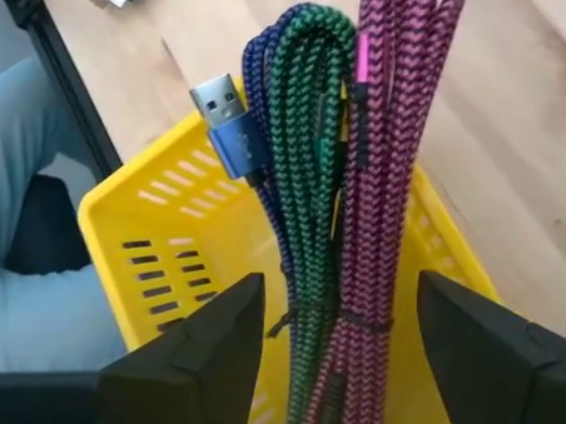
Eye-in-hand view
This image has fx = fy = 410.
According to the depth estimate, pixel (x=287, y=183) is 115 mm from the camera.
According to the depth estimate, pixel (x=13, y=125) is 698 mm from the camera.
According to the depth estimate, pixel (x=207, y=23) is 214 mm from the camera.
